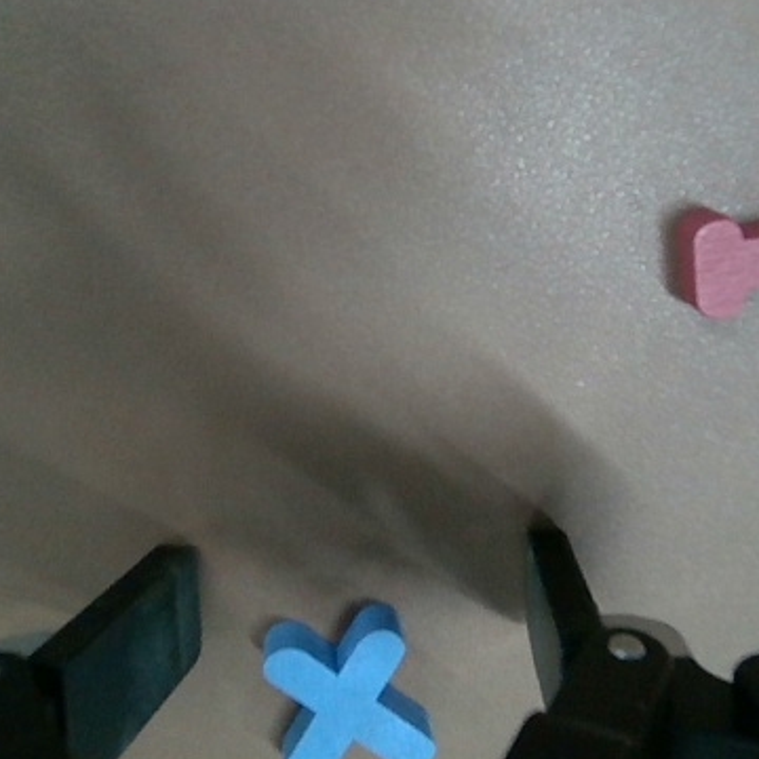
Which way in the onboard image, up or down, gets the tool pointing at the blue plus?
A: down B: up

A

